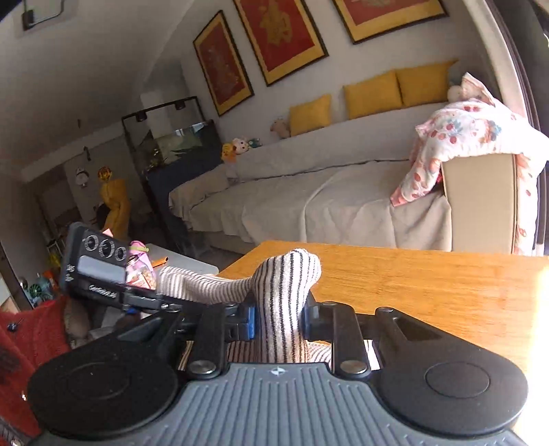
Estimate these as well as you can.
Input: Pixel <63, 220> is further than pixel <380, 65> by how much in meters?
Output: About 2.39 m
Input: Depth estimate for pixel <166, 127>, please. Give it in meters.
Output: About 2.66 m
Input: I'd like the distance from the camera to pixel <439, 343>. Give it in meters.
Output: About 0.06 m
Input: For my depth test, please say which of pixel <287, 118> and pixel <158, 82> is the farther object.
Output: Pixel <158, 82>
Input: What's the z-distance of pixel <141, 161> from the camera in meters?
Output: About 2.54 m
